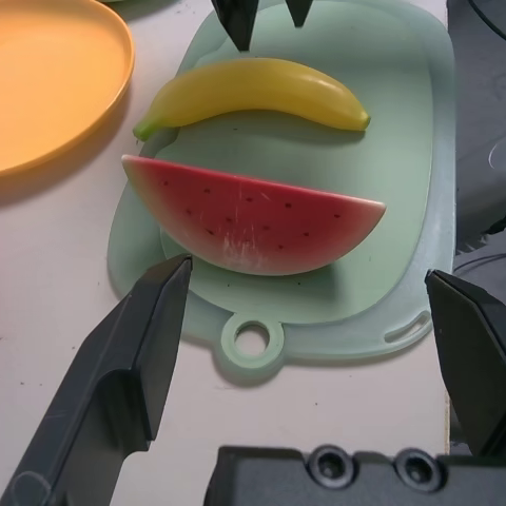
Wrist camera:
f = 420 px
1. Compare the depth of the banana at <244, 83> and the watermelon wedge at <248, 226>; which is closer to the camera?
watermelon wedge
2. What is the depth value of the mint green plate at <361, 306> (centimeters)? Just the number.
22.3
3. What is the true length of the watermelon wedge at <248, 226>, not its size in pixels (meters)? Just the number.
0.106
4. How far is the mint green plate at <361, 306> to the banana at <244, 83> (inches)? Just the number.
6.8
